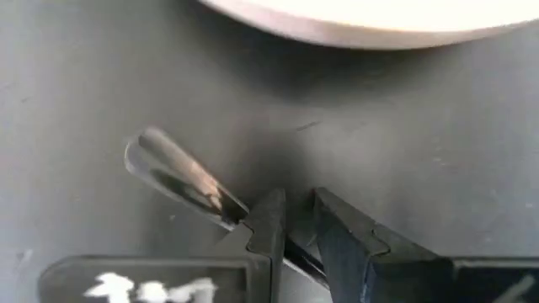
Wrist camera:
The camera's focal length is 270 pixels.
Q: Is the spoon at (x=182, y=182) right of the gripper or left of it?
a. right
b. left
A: b.
